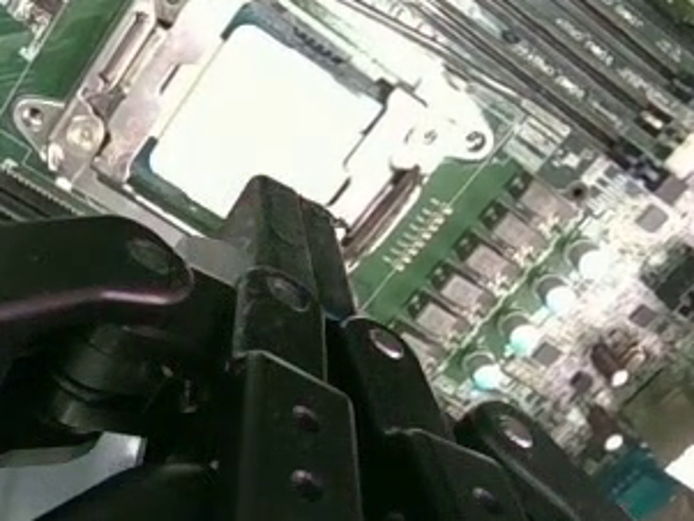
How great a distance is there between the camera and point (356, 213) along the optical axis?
0.24 meters

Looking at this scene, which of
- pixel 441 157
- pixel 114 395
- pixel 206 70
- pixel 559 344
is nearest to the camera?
pixel 114 395

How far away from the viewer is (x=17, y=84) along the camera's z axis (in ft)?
0.70

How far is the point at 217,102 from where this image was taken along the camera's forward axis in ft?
0.71

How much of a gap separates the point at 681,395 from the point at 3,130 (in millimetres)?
198

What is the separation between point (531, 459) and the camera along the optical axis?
0.12 metres

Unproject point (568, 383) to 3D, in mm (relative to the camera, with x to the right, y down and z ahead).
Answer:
(63, 36, 276)

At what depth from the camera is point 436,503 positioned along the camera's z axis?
0.09 metres

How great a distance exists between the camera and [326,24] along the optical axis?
21.8 centimetres

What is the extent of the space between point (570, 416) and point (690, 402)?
3.3cm

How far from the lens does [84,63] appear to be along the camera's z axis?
21.5cm

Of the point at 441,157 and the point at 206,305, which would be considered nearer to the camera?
the point at 206,305

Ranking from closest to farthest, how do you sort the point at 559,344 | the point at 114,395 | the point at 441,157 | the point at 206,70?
the point at 114,395, the point at 206,70, the point at 441,157, the point at 559,344

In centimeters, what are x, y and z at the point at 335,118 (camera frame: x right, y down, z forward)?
(-0.3, -3.4, 22.3)

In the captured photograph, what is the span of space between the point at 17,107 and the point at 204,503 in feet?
0.53

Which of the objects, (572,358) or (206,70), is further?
(572,358)

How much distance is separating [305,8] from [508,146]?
0.211 ft

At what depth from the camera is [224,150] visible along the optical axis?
221 mm

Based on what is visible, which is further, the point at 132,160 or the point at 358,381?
the point at 132,160

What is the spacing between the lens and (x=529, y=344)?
257mm

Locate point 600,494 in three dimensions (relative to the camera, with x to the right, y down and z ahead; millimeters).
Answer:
(31, 29, 117)

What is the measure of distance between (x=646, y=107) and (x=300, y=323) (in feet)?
0.49

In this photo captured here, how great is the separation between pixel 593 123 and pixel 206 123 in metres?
0.10
